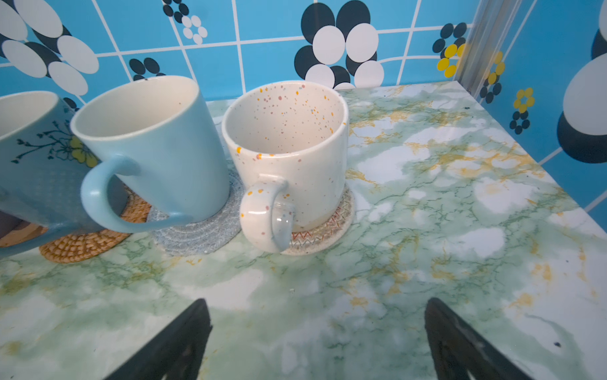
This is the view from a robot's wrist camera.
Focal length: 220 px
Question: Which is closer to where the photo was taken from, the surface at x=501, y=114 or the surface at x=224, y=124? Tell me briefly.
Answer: Should be the surface at x=224, y=124.

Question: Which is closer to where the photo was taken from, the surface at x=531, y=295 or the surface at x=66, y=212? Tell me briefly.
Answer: Should be the surface at x=531, y=295.

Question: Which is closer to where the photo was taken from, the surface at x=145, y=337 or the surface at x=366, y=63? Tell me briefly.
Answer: Should be the surface at x=145, y=337.

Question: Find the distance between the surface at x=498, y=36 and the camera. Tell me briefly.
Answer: Somewhere near 32 cm.

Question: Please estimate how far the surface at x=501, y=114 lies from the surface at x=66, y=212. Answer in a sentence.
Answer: I'd say 56 cm.

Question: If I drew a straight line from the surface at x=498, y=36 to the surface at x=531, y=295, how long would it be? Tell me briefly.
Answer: Somewhere around 37 cm.

